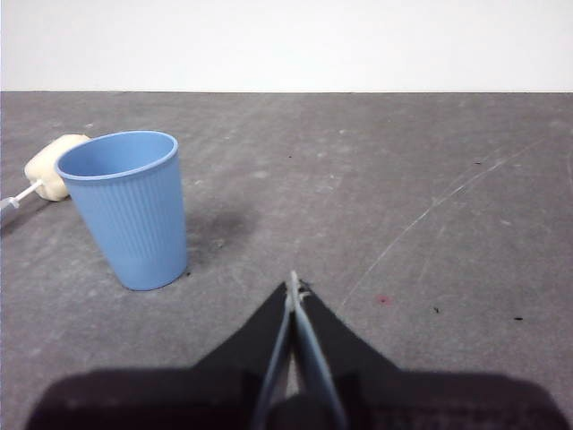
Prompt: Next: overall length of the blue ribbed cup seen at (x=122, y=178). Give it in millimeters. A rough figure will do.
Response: approximately 121mm

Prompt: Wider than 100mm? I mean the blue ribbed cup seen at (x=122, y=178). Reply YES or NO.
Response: NO

